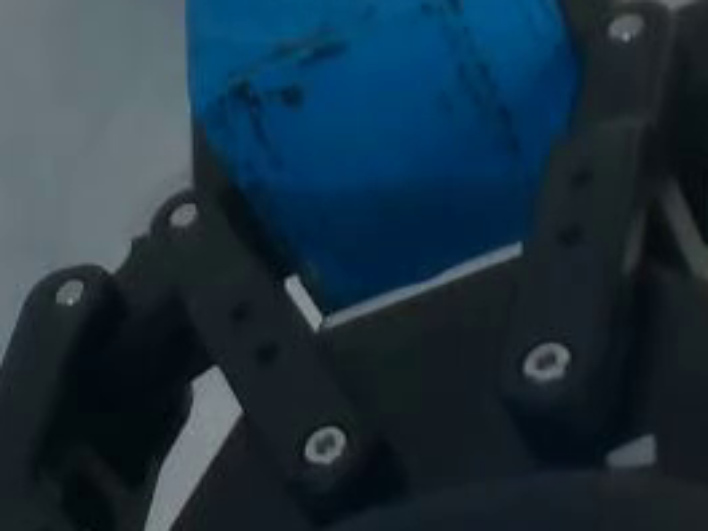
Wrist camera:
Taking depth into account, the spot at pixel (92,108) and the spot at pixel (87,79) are 8 millimetres apart.
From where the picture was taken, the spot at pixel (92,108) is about 367 millimetres away.
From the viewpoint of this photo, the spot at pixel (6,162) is 374 millimetres away.
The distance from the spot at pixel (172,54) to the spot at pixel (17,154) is 45 millimetres.
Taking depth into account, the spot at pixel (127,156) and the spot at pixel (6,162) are 28 millimetres apart.
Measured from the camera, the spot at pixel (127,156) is 376 millimetres away.
